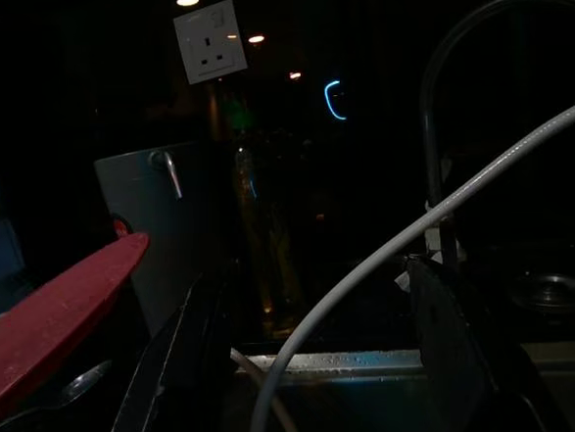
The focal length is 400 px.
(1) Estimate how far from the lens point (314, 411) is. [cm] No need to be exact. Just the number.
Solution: 42
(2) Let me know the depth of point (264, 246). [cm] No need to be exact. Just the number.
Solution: 45
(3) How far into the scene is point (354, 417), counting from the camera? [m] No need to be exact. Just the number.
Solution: 0.41
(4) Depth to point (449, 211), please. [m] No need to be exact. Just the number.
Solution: 0.32
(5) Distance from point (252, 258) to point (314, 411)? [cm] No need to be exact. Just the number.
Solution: 18
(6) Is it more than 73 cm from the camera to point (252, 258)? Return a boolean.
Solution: False
